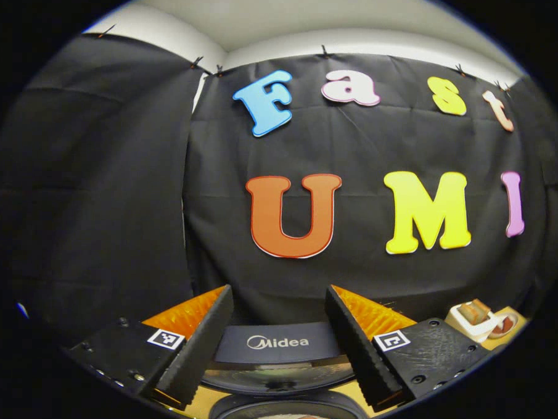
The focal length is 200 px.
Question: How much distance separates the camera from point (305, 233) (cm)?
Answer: 61.8 cm

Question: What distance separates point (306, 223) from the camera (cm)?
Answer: 62.2 cm

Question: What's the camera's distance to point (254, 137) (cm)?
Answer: 71.2 cm

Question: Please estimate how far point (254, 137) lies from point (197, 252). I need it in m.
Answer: 0.549 m

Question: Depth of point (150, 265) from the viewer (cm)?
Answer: 55.0 cm

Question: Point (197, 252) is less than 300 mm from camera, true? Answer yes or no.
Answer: no

